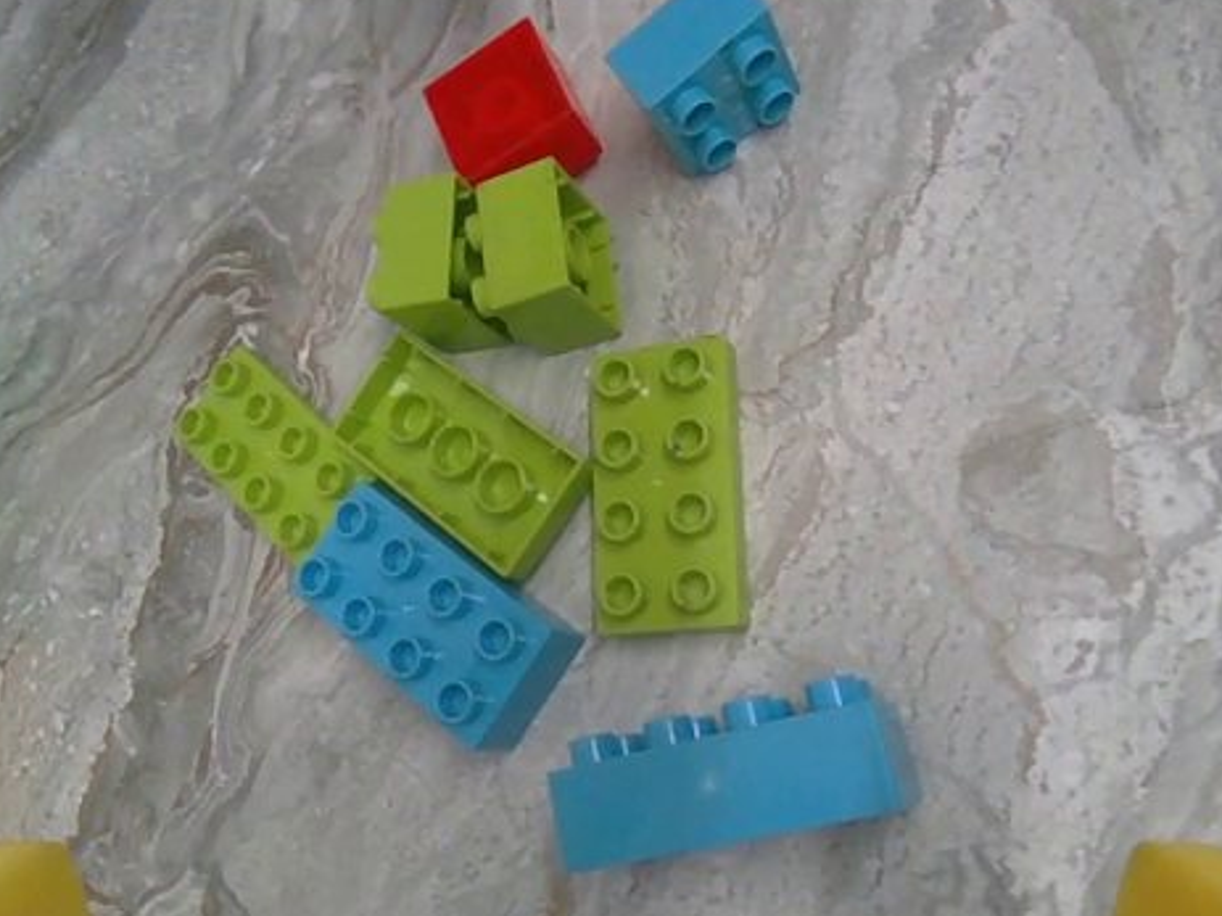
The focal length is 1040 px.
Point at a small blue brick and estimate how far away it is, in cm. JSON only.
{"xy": [706, 59], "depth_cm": 21.4}
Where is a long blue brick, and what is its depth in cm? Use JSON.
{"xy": [727, 780], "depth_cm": 18.3}
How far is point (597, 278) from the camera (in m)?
0.245
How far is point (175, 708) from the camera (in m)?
0.279
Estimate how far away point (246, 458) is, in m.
0.272
